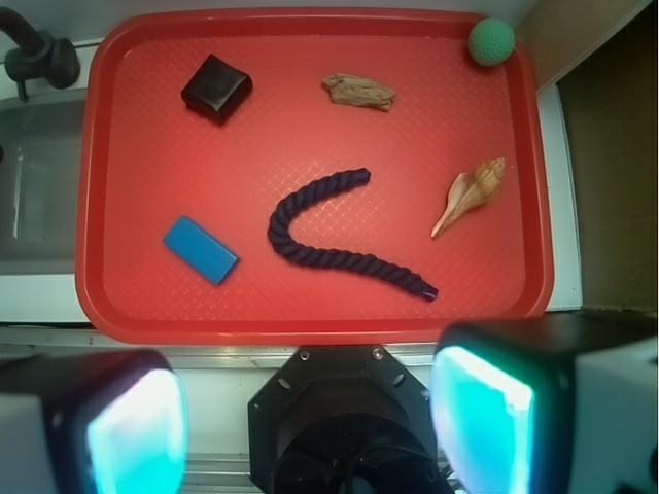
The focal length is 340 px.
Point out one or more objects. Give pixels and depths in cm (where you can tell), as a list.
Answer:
- blue block (201,249): 27.8 cm
- black box (218,89): 27.7 cm
- dark blue rope (327,258)
- tan seashell (471,191): 28.3 cm
- red tray (124,308): 28.5 cm
- green ball (490,40): 28.4 cm

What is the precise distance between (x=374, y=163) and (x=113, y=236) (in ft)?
0.776

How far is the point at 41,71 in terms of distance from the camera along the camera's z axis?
0.280 m

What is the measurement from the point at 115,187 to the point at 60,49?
0.141 m

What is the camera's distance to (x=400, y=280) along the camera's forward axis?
0.287 m

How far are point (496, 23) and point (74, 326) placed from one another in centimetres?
46.1

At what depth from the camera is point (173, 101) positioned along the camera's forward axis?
299 millimetres

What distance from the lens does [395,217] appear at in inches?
11.64

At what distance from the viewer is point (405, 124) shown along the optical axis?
30.2 centimetres

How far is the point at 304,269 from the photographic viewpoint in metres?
0.290

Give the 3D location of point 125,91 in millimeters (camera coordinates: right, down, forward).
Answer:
(-172, -148, 299)

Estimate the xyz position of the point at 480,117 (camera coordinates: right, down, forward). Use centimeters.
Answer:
(15.4, -12.3, 30.4)

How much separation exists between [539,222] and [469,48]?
0.172m

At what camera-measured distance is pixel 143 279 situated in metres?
0.287

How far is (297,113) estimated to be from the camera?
0.300 metres
